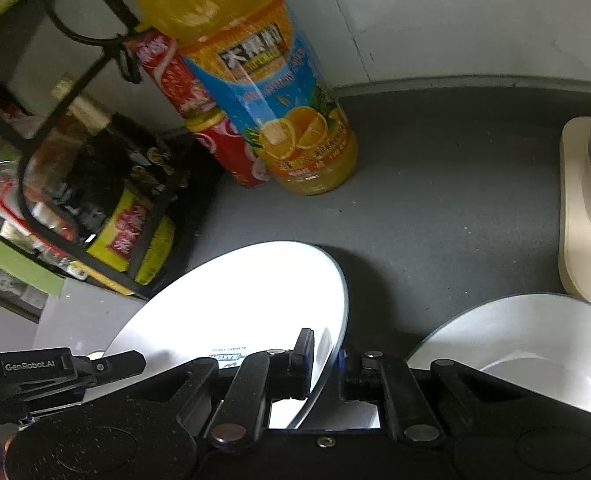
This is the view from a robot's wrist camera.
Which is closest to the camera between the orange juice bottle at (273, 101) and the red can at (229, 149)? Tell me briefly.
Going with the orange juice bottle.
How far does the grey counter at (449, 189) lie from the point of view of this shot, in cm? Answer in a sentence.
It's 22.9 cm away.
Let me know whether the plain white plate at (238, 303) is farther from the camera than 10 cm. True or false?
True
the depth at the white bowl at (537, 343), in cm? Tell me briefly.
13.9 cm.
What's the distance to pixel (217, 117) from the camera position, in cm? Tell me briefly.
Approximately 25.8 cm.
Which sits in front relative to the camera, pixel (386, 89) or pixel (444, 264)? Answer in a sentence.
Pixel (444, 264) is closest.
Estimate the true distance between pixel (386, 89) and pixel (362, 219). (in cm) Tell me briefly.
About 11.7 cm apart.
Would you say pixel (361, 197) lies more than 45 cm from where the camera is? True or false?
False
